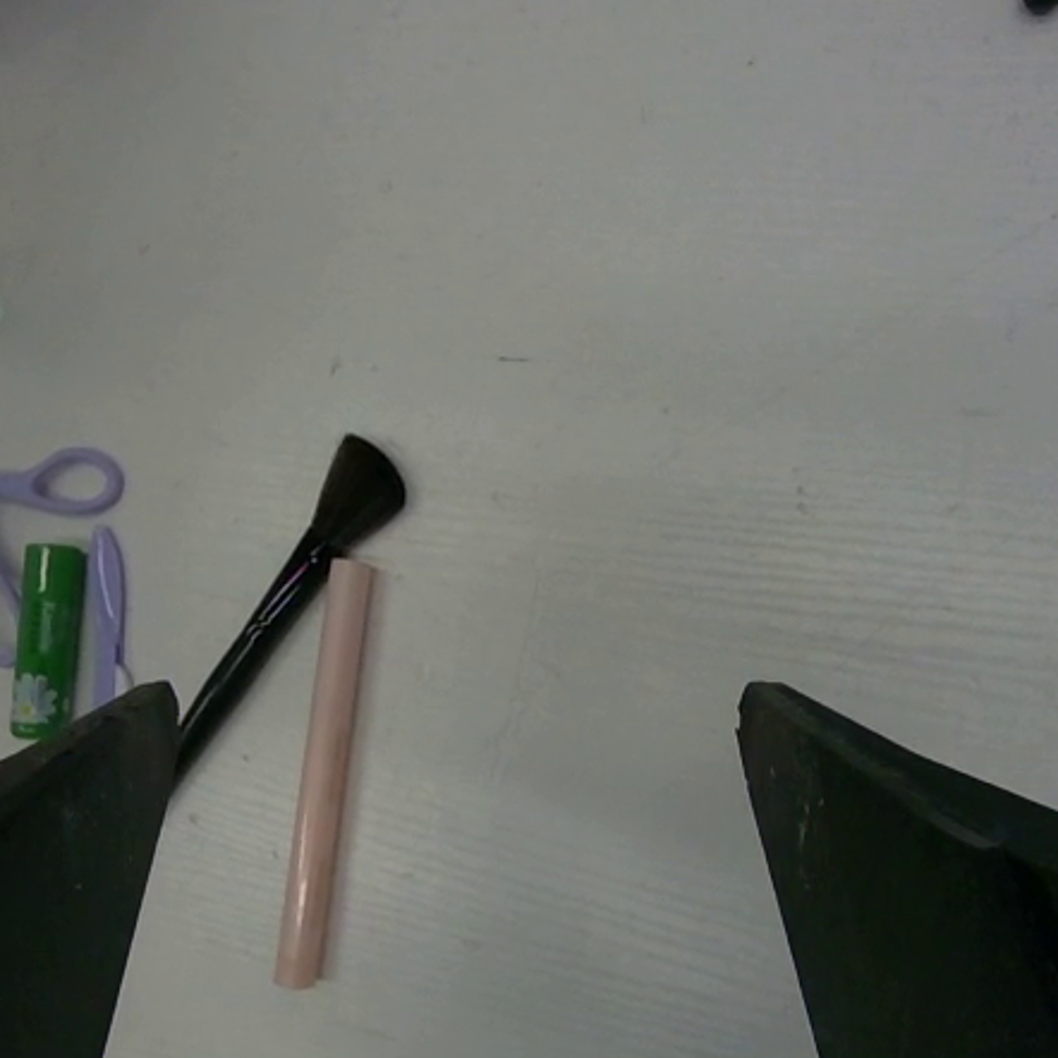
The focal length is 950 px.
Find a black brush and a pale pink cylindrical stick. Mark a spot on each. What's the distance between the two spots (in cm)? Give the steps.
Black brush: pixel (365, 487), depth: about 29.4 cm
Pale pink cylindrical stick: pixel (321, 791), depth: about 28.4 cm
Offset in the image plane: about 9.3 cm
Depth offset = 29.4 - 28.4 = 1.0 cm
Straight-line distance = sqrt(offset in the image plane^2 + depth offset^2) = sqrt(9.3^2 + 1.0^2) = 9.4 cm
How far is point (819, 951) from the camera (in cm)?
11.6
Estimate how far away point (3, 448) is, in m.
0.364
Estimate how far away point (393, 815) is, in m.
0.284
